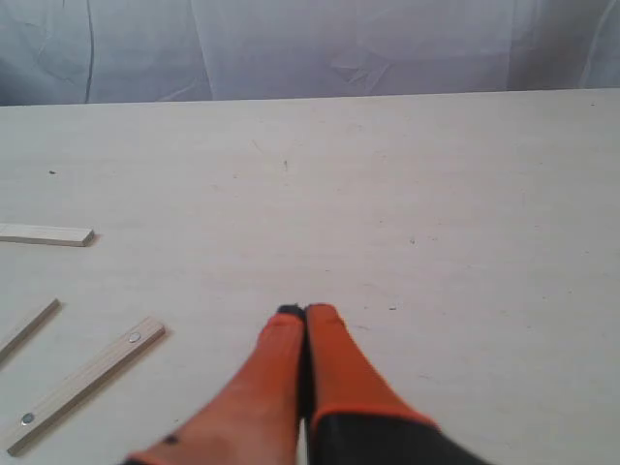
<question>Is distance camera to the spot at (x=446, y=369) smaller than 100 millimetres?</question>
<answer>Nope.</answer>
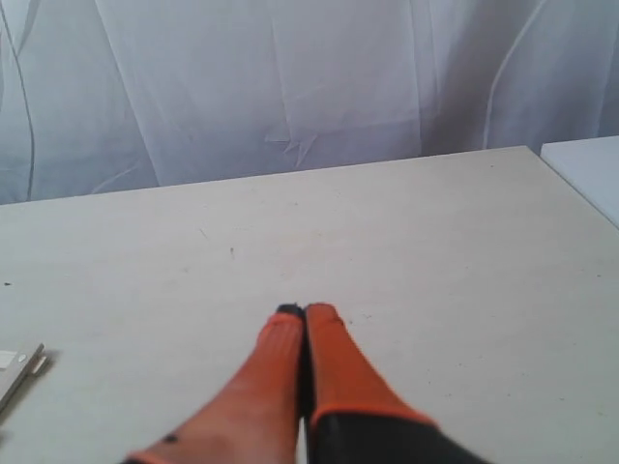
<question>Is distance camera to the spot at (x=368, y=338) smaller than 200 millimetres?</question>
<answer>Nope.</answer>
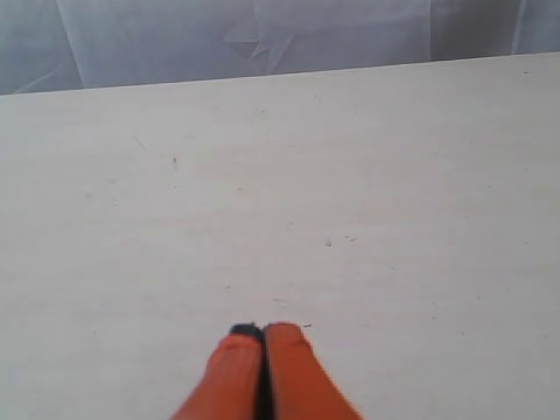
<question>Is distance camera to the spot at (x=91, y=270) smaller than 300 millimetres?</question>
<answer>Nope.</answer>
